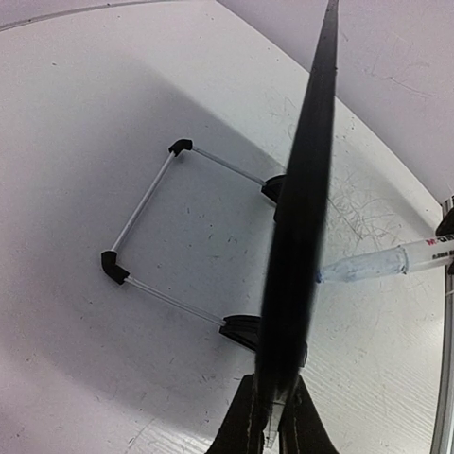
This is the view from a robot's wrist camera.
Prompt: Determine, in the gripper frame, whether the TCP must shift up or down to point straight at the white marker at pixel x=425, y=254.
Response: up

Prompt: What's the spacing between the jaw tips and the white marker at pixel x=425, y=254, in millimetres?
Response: 63

